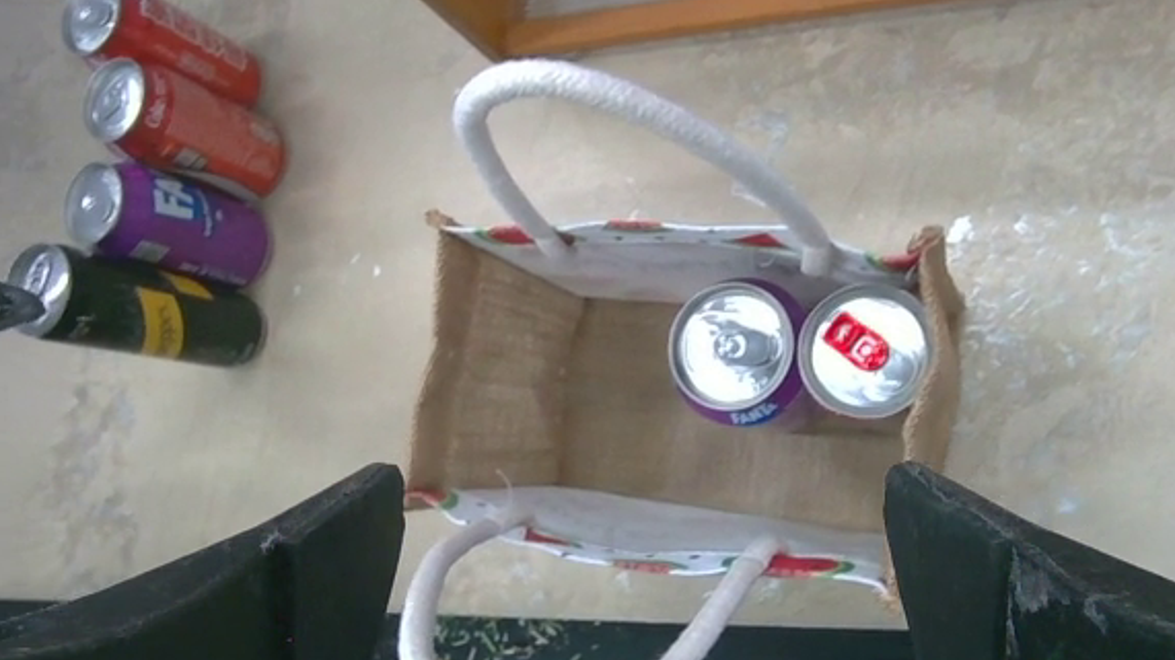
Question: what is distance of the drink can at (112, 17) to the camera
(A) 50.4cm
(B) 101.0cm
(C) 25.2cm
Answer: (A)

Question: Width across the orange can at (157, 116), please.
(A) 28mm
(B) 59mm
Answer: (B)

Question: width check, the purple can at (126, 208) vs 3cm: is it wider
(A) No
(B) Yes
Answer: (B)

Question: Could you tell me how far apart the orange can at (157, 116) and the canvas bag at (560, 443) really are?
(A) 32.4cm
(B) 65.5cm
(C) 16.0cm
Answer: (A)

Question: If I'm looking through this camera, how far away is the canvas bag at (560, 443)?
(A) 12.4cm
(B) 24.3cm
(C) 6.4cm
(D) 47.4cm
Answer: (D)

